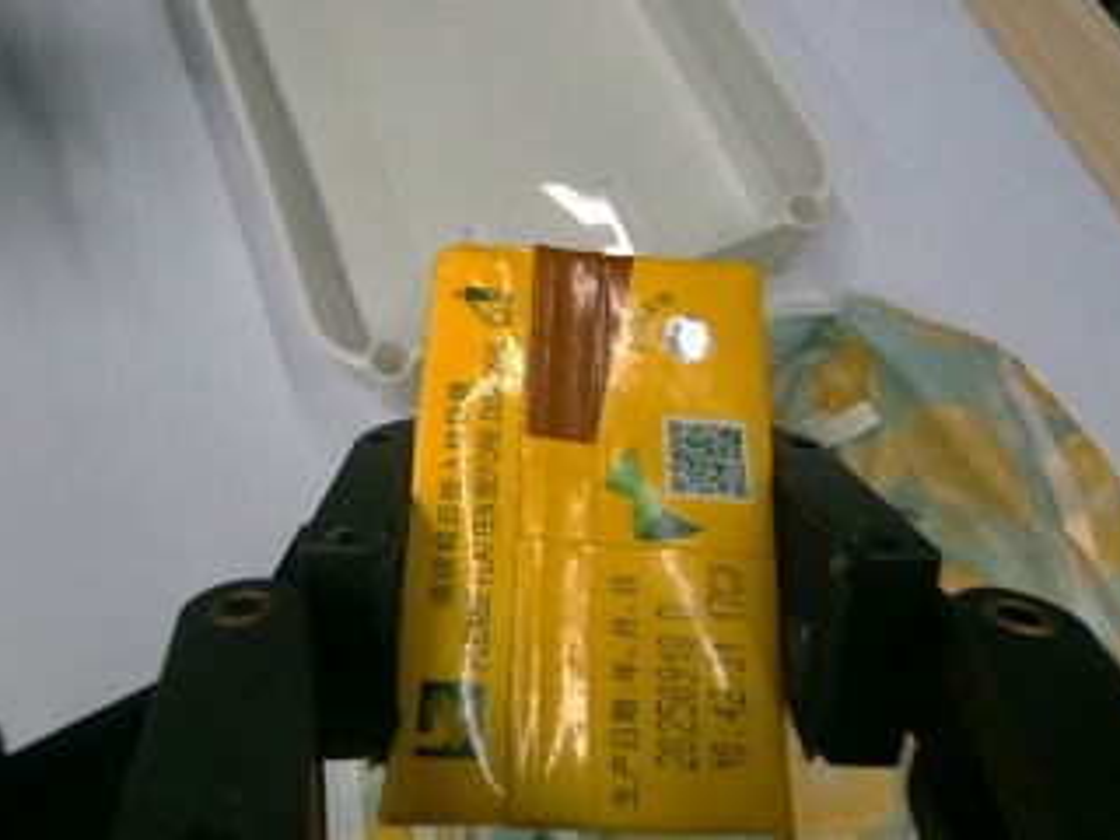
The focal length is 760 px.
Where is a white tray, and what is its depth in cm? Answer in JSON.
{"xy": [582, 124], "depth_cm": 33.2}
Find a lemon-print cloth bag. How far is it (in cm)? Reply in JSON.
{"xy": [932, 411], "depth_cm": 23.9}
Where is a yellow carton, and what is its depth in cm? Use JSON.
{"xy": [593, 656], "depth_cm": 7.8}
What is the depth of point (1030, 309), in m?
0.313
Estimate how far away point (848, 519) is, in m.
0.074
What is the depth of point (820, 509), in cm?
7.6
